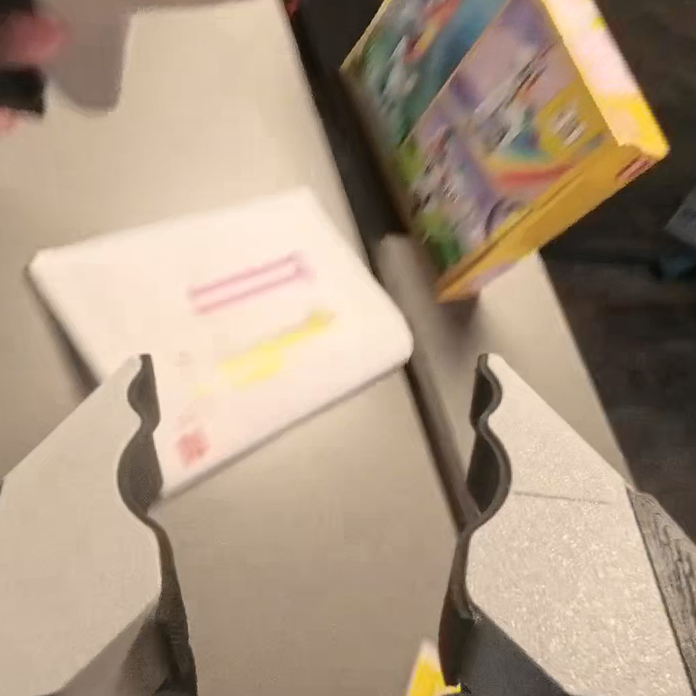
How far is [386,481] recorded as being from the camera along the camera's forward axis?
306 millimetres

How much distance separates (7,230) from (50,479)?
218mm

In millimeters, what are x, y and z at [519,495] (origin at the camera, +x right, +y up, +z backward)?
(27, -24, -88)

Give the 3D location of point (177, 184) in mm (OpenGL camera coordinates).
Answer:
(-97, 89, -322)

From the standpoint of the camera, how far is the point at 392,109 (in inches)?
15.91

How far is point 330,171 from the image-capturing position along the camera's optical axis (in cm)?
39.1

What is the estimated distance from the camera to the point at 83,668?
0.193 feet

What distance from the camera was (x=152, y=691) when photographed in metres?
0.067

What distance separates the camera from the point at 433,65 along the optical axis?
373 mm

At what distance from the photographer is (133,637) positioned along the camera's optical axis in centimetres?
6.3

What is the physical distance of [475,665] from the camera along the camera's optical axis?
0.069 metres

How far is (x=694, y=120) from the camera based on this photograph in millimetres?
3125

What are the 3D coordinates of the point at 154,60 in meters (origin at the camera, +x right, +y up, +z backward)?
(-0.118, 0.170, -0.352)
